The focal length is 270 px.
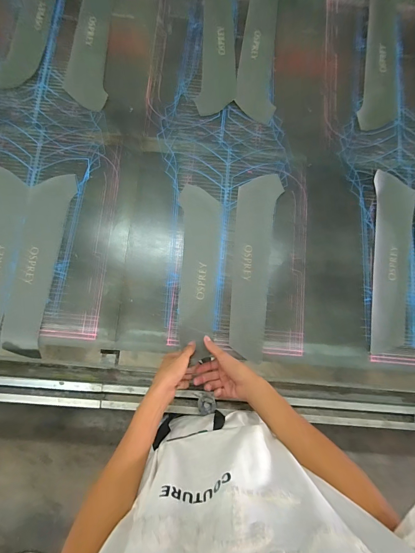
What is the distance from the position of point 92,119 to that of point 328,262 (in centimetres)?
72.2

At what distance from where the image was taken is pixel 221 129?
716 millimetres

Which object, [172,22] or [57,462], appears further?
[57,462]

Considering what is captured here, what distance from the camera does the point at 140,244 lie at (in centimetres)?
67.1

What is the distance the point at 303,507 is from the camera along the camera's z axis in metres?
0.302

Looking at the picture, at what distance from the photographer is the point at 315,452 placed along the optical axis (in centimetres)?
41.5

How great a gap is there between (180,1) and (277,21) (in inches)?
11.23

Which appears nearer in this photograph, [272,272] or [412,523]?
[412,523]

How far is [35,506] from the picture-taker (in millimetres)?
1205

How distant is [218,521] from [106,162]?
73.0 centimetres

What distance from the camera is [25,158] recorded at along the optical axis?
0.692 meters

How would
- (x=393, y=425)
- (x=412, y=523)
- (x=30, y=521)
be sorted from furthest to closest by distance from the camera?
(x=30, y=521) → (x=393, y=425) → (x=412, y=523)

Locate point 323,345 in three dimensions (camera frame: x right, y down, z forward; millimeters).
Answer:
(277, 163, 656)

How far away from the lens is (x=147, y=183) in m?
0.696

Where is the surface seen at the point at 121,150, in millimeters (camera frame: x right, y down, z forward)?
(-225, -330, 701)

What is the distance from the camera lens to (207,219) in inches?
26.82

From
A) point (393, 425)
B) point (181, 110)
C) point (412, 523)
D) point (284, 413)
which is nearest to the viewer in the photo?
point (412, 523)

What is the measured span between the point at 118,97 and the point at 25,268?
0.501 meters

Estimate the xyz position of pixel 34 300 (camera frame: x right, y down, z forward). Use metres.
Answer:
(-0.400, 0.054, 0.639)

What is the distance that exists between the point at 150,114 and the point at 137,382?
67.4cm

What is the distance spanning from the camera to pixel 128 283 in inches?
25.96

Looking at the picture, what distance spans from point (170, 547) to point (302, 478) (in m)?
0.177

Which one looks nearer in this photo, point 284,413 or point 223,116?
point 284,413
